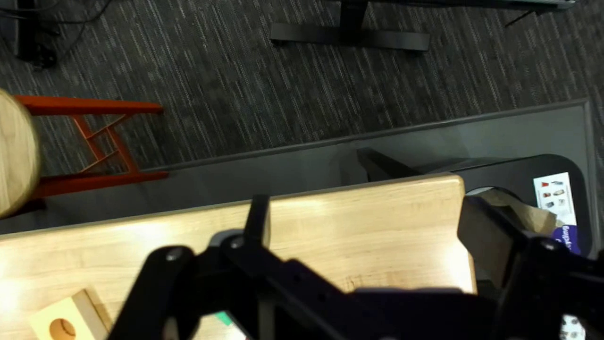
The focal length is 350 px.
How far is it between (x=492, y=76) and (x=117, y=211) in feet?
5.361

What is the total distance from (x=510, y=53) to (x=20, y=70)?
77.23 inches

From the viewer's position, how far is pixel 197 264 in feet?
0.353

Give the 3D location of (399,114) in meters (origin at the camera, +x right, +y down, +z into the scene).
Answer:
(0.381, -0.217, 1.352)

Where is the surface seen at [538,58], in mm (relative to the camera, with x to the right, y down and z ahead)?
(875, -413, 1282)

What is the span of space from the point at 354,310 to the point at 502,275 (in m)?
0.081

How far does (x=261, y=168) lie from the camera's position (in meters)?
1.432

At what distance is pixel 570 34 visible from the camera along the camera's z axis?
1.263m

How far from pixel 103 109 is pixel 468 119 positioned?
1284 mm

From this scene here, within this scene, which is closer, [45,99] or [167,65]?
[45,99]

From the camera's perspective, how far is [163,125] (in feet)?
4.748

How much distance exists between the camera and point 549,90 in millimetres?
1292

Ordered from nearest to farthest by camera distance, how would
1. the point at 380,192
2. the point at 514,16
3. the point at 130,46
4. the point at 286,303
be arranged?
the point at 286,303, the point at 380,192, the point at 514,16, the point at 130,46

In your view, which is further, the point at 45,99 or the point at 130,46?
the point at 130,46

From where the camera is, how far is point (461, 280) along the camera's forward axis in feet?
1.366

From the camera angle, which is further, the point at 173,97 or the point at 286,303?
the point at 173,97

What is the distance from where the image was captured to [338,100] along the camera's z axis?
4.480 ft

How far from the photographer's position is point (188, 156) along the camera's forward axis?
1456 mm

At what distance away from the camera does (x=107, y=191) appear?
4.961ft

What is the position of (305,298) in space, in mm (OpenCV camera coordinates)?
(1, 31, 83)

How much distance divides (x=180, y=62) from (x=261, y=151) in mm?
482

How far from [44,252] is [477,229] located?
0.538 meters

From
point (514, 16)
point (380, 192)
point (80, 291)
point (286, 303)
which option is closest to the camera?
point (286, 303)
